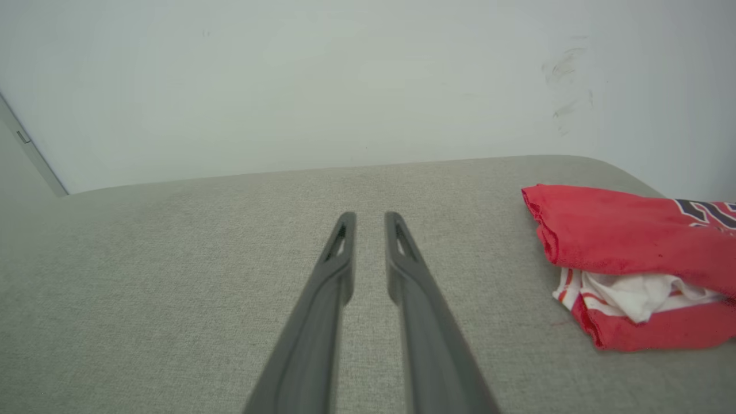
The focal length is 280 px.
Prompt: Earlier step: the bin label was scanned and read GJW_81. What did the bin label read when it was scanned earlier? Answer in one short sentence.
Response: The bin label read GJW_81.

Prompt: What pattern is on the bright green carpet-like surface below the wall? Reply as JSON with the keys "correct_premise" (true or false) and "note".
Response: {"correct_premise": false, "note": "The surface is a dull grey, not bright green, and it looks plain."}

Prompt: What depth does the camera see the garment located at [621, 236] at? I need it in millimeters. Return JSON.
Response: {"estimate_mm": 212}

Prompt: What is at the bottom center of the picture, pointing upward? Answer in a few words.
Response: two grey gripper fingers

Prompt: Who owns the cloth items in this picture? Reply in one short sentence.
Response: The photo can't show who owns them.

